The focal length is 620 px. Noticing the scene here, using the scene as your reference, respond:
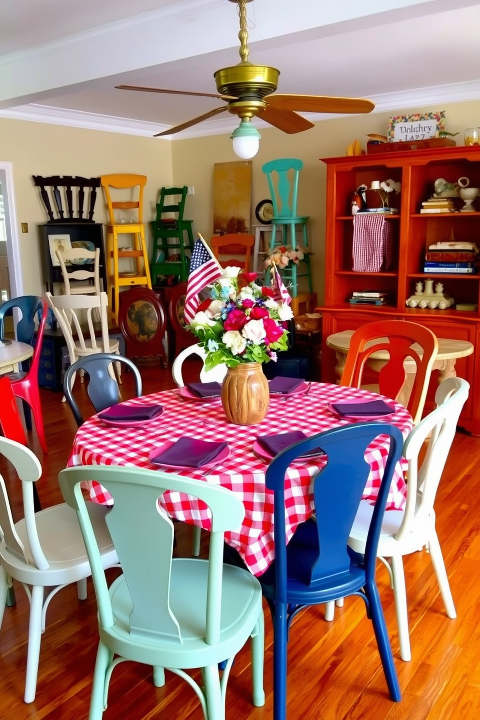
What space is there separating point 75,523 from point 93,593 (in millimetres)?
566

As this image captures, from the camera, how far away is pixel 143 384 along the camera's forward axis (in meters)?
5.40

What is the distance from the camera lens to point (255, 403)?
213 cm

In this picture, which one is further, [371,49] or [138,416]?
[371,49]

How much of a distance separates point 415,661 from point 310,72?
12.5ft

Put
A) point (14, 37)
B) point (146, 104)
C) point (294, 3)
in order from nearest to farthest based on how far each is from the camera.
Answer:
1. point (294, 3)
2. point (14, 37)
3. point (146, 104)

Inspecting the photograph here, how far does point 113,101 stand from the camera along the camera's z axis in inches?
203

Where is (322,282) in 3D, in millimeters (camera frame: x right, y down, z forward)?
(783, -728, 5812)

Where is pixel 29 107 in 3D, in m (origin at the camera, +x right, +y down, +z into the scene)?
(-1.82, -2.18, 5.32)

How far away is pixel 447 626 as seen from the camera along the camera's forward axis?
86.8 inches

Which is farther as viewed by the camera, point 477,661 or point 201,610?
point 477,661

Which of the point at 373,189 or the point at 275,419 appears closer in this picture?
the point at 275,419

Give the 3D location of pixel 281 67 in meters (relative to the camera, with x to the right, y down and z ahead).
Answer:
(0.28, -1.98, 4.17)

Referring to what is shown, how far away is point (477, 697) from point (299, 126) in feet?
6.94

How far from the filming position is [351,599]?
2.40 m

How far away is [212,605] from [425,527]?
2.78 feet

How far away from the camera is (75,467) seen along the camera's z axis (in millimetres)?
1397

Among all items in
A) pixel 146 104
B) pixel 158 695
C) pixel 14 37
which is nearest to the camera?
pixel 158 695

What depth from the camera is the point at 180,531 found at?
2.95 metres

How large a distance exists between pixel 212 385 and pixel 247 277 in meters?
0.64

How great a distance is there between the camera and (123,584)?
67.7 inches

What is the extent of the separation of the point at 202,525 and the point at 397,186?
3.80 meters

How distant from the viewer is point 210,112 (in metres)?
2.14
